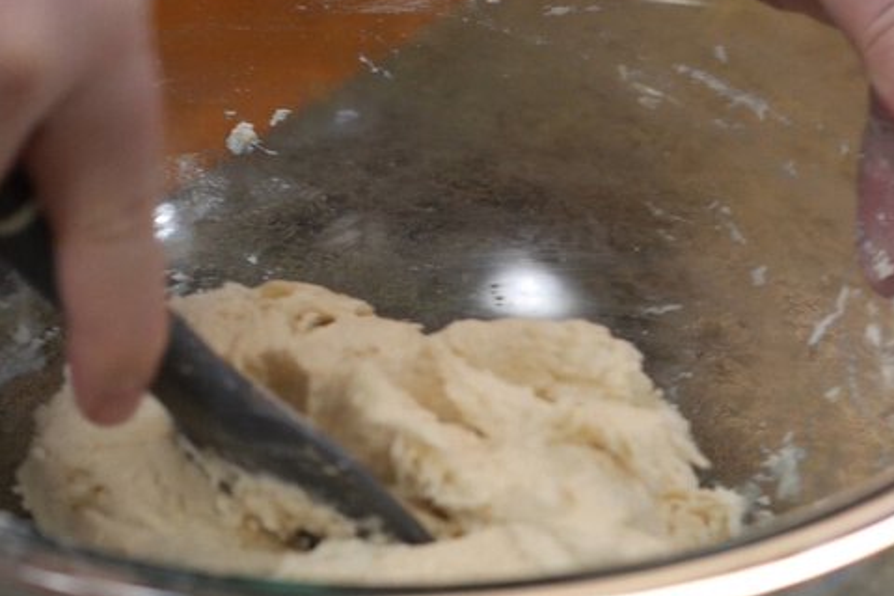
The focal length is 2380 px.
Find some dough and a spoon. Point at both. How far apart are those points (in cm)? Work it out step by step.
Dough: at (419, 427), depth ~ 55.7 cm
Spoon: at (209, 386), depth ~ 50.6 cm
Offset in the image plane ~ 4.6 cm
Depth offset = 55.7 - 50.6 = 5.1 cm
Total distance = sqrt(offset in the image plane**2 + depth offset**2) = sqrt(4.6**2 + 5.1**2) = 6.9 cm
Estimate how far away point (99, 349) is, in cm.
44.9
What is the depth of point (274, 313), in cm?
59.1
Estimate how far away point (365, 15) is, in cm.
64.7
